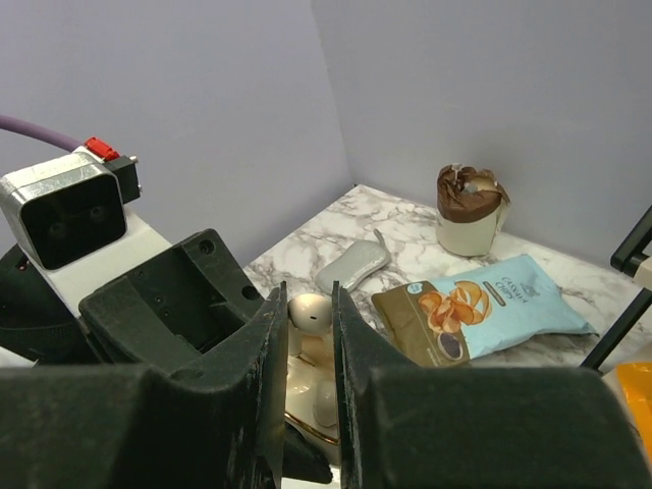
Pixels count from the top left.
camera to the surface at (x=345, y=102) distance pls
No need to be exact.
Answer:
908 mm
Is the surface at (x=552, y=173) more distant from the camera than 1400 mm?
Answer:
no
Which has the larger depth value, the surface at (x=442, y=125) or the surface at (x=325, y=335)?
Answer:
the surface at (x=442, y=125)
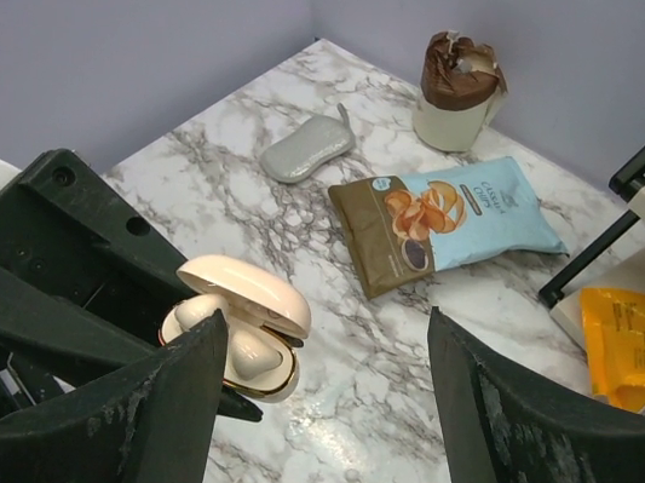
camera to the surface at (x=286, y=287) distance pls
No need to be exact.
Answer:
167 mm
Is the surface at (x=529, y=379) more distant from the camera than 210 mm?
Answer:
no
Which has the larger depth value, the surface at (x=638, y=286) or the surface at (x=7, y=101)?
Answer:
the surface at (x=7, y=101)
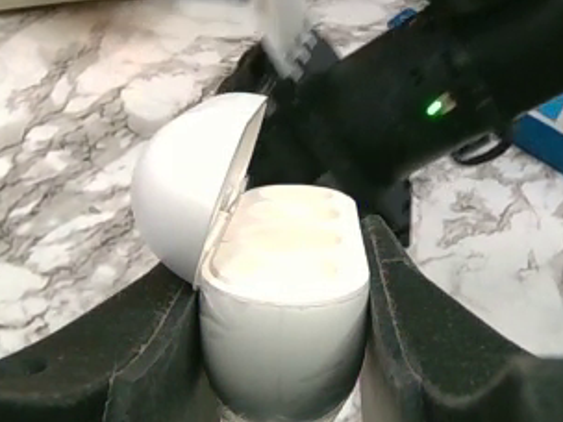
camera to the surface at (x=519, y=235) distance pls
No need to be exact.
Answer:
520 mm
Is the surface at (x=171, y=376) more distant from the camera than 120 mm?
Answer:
no
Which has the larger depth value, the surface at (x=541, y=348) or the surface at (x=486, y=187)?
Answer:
the surface at (x=486, y=187)
